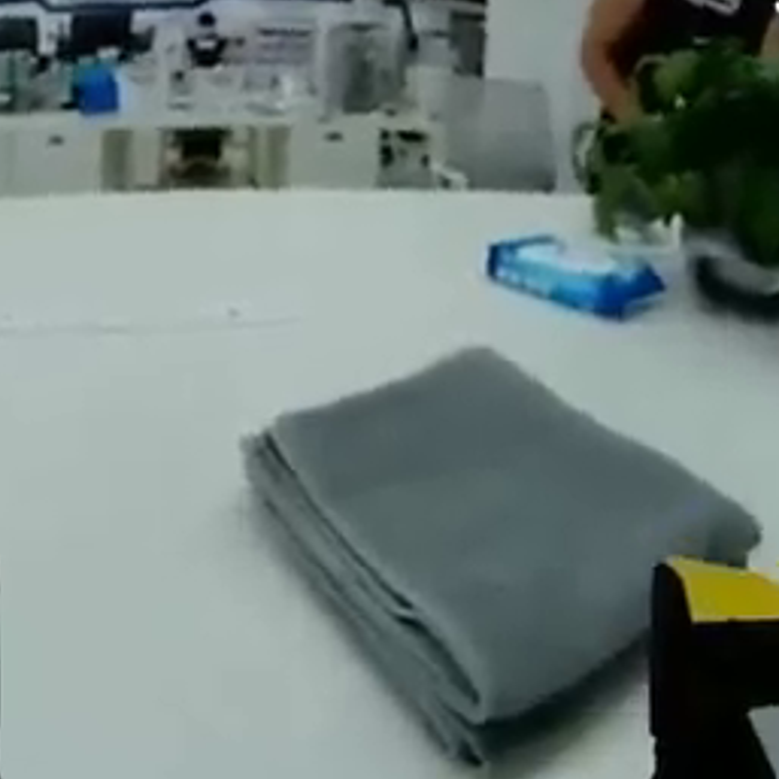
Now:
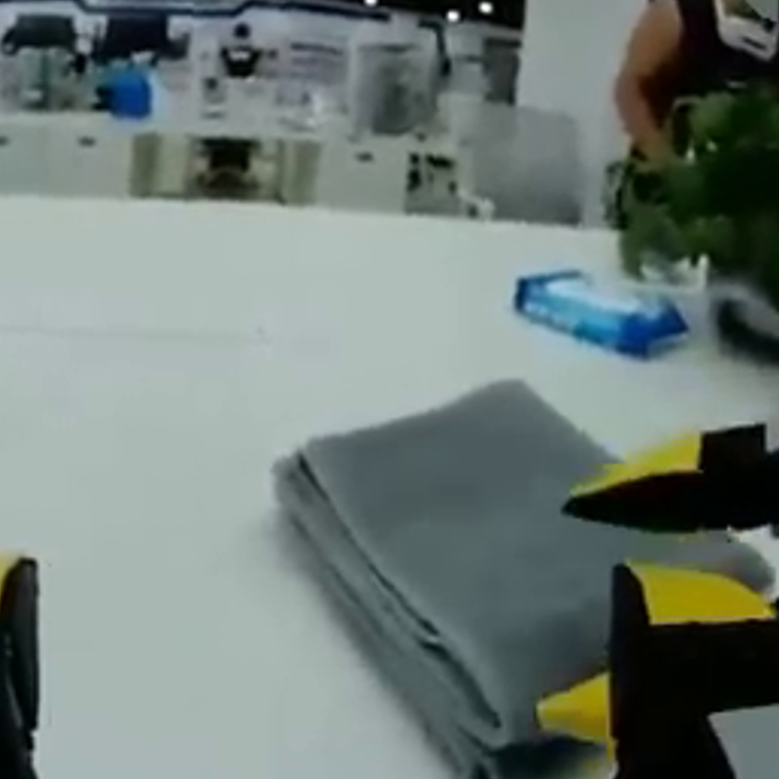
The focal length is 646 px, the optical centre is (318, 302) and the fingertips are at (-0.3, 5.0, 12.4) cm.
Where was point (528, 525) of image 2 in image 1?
[501, 493]
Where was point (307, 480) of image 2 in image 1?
[274, 456]
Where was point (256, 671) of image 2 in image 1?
[228, 653]
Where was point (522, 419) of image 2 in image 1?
[492, 385]
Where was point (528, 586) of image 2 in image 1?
[503, 557]
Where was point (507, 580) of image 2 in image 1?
[481, 551]
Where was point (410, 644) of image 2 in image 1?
[386, 619]
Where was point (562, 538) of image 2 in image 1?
[535, 505]
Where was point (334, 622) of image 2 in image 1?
[309, 600]
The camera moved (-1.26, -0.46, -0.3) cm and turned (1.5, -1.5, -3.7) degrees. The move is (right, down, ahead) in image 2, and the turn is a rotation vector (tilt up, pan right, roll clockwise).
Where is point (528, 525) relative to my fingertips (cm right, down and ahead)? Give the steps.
Same point in image 1: (501, 493)
Lens distortion: too large to triangulate
Depth ≈ 25.4 cm
Right of the camera ≈ 9.0 cm
Down from the camera ≈ 9.5 cm
From the fingertips = (right, down, depth) - fingertips = (9.0, 9.5, 25.4) - (-0.3, 5.0, 12.4) = (9.3, 4.5, 13.0) cm
Between the fingers? no
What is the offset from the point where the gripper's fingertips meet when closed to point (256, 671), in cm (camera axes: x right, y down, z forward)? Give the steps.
Same point in image 1: (228, 653)
Lens distortion: too large to triangulate
Depth ≈ 21.0 cm
Right of the camera ≈ -2.3 cm
Down from the camera ≈ 13.6 cm
From the fingertips = (right, down, depth) - fingertips = (-2.3, 13.6, 21.0) - (-0.3, 5.0, 12.4) = (-2.0, 8.6, 8.6) cm
Between the fingers? no
